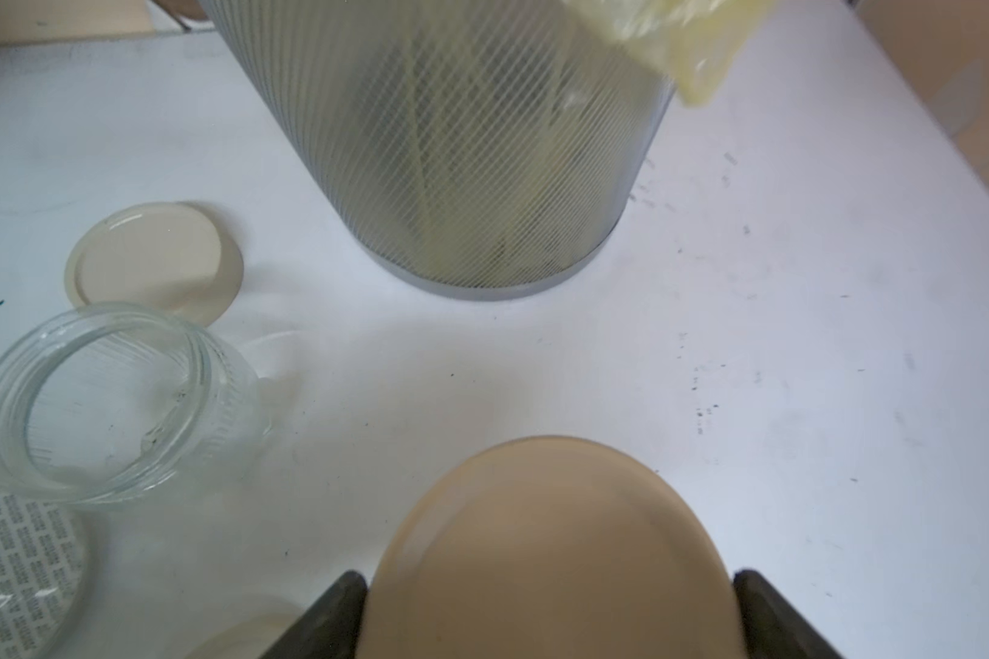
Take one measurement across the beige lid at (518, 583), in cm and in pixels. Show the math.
Real size ≈ 7.1 cm
Opposite edges: (372, 583), (730, 583)
Size in the image = 730 − 372 = 358 px
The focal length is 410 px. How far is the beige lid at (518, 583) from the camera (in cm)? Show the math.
Depth = focal length × real size / size in the image = 410 × 7.1 / 358 = 8.1 cm
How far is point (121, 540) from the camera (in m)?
0.200
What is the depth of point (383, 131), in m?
0.159
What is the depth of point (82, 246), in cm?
23.3
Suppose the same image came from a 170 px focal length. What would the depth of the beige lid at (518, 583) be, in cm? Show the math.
Depth = focal length × real size / size in the image = 170 × 7.1 / 358 = 3.4 cm
